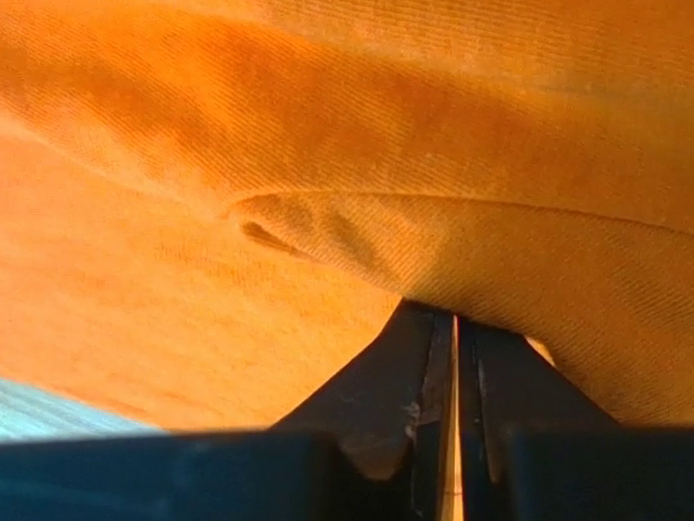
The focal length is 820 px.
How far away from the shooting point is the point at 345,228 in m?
0.126

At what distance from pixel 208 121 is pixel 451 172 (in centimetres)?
4.2

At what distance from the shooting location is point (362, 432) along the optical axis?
8.1 cm

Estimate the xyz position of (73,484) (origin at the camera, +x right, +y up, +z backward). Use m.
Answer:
(-0.011, -0.009, -0.036)

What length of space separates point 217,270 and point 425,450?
116 mm

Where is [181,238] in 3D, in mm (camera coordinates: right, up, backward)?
(-35, 5, -185)

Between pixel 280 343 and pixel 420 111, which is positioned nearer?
pixel 420 111

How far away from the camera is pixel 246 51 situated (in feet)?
0.416

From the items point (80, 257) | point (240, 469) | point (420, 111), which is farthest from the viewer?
point (80, 257)

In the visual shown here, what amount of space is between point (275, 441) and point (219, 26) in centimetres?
10.3

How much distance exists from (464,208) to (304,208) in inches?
0.99

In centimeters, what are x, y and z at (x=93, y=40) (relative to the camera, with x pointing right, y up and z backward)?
(-4.2, 3.7, -14.2)

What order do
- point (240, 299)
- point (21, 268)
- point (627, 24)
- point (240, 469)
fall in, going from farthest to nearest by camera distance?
point (21, 268)
point (240, 299)
point (627, 24)
point (240, 469)

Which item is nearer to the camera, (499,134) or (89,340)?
(499,134)

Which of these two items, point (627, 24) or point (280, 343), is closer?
point (627, 24)

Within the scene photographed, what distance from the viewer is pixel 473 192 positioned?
11.4cm

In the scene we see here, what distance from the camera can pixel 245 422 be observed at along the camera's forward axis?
233 millimetres

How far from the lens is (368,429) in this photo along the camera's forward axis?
0.082 m

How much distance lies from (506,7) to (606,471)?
73 mm

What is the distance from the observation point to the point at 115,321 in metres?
0.227

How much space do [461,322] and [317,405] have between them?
0.035 m

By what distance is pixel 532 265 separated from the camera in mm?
115

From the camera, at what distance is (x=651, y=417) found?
120 mm
